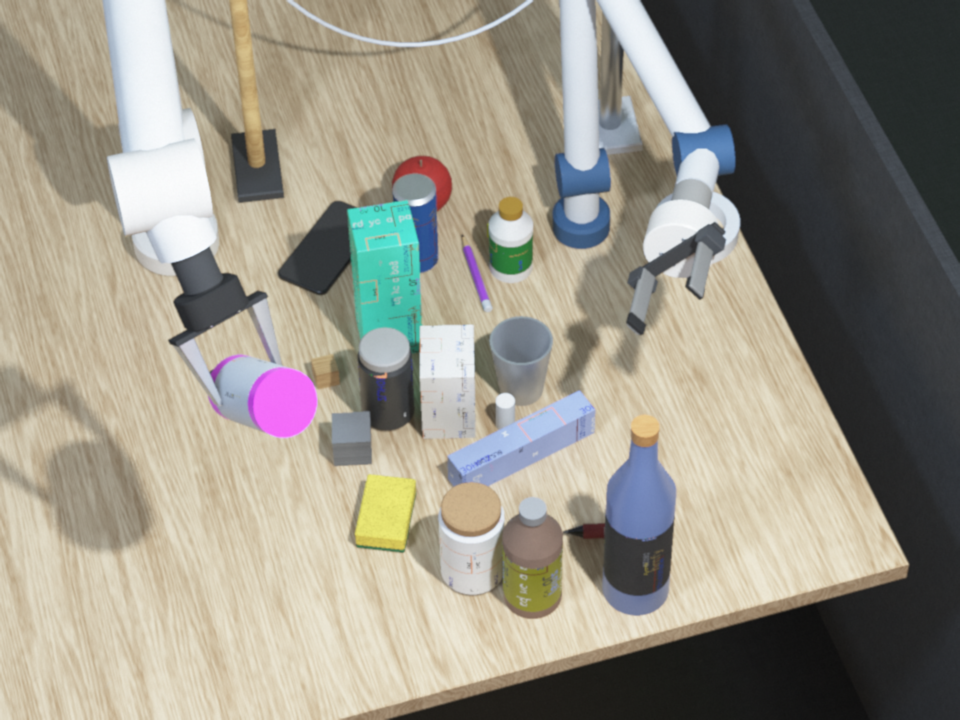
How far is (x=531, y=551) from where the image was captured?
282.7 cm

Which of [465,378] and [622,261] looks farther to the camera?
[622,261]

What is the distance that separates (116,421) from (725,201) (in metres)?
0.82

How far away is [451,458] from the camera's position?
3.01 meters

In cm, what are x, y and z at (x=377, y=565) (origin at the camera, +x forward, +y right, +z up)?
(297.0, -11.8, -23.6)

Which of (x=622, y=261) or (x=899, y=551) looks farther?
(x=622, y=261)

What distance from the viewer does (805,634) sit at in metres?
3.75

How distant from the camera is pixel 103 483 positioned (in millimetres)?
3049

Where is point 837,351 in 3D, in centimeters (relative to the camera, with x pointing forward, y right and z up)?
(340.3, 47.0, 1.1)

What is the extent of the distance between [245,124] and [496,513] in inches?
28.07

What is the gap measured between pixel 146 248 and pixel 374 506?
0.49 metres

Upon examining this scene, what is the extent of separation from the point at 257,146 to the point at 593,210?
0.44 m

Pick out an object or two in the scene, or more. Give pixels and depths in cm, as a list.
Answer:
- bottle (532,561): 283.2 cm
- sponge (385,513): 298.1 cm

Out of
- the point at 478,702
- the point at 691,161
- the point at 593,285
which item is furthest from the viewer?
the point at 478,702

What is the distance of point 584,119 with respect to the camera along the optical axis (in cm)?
313.8

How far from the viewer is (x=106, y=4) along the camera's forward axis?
2695 mm

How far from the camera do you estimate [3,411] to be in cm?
312.0

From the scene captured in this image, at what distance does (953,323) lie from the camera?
2.97 meters
